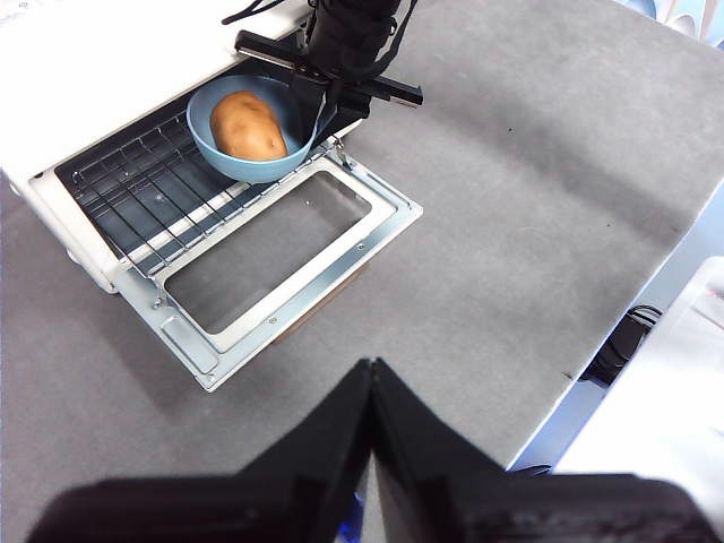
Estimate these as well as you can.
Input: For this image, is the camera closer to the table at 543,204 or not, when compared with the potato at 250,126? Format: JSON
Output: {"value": false}
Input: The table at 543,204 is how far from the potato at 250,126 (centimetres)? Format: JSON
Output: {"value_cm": 36}
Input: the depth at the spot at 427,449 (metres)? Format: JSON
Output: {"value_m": 0.09}
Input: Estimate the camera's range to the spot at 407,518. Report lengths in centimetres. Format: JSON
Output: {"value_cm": 8}
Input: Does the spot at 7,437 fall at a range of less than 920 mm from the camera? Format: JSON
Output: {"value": true}
